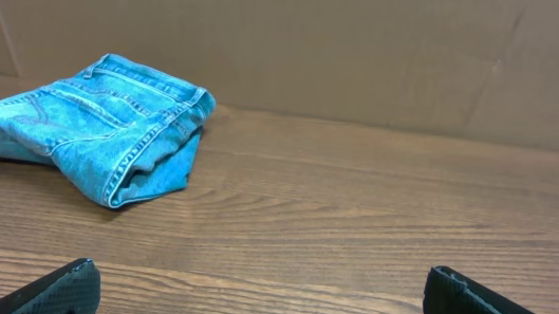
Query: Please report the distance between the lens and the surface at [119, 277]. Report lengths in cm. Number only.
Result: 28
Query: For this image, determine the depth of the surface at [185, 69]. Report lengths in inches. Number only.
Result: 23
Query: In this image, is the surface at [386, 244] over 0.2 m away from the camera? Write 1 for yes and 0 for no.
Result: 1
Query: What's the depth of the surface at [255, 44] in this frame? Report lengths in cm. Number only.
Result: 55
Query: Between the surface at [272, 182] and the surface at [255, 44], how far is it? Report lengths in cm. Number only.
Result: 25
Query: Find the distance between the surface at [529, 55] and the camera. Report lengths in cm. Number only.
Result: 58
